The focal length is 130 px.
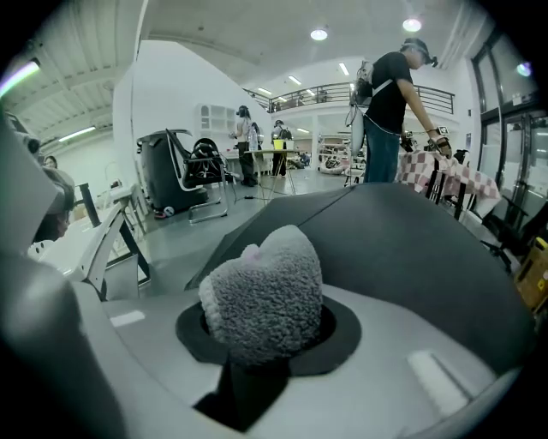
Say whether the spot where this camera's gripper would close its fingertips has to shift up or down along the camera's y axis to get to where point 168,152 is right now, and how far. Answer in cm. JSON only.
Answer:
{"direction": "up", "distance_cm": 79.6}

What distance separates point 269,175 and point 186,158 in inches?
123.40

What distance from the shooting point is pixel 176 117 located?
1.837 metres

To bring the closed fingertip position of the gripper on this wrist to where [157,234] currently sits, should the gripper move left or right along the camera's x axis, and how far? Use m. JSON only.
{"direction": "left", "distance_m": 1.144}

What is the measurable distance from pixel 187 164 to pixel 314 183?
100.54 inches

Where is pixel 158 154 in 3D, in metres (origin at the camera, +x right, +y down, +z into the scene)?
(-1.303, -0.694, 1.142)

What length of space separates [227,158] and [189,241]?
2.367m

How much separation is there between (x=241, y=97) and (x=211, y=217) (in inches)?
138.57

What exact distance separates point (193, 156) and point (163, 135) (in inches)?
26.90

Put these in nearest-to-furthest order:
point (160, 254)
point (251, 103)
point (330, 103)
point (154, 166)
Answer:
point (160, 254) < point (154, 166) < point (251, 103) < point (330, 103)

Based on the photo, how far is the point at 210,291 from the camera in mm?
68

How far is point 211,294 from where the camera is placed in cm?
6.8

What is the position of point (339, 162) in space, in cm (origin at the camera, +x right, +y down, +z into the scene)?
(249.8, -191.7, 426.0)

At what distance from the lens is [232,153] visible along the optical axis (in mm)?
2822

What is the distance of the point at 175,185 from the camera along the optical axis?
1.389 m

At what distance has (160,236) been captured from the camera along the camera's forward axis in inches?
40.60

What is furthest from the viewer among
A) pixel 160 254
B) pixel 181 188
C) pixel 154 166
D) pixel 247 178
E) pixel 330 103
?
pixel 330 103

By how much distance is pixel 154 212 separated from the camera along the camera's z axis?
1322 mm

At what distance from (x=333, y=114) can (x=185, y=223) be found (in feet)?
18.621

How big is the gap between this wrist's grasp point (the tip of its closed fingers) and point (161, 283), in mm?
889

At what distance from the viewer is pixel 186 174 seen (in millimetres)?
1084

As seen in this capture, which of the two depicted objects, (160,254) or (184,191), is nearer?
(160,254)

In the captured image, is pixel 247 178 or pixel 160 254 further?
pixel 247 178

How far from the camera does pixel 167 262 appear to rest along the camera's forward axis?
29.27 inches

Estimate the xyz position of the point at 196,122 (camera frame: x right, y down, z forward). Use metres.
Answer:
(-1.586, -1.961, 2.181)

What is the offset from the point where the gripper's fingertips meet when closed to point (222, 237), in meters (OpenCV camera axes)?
(-0.408, 0.136, 0.943)

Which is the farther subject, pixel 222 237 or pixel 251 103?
pixel 251 103
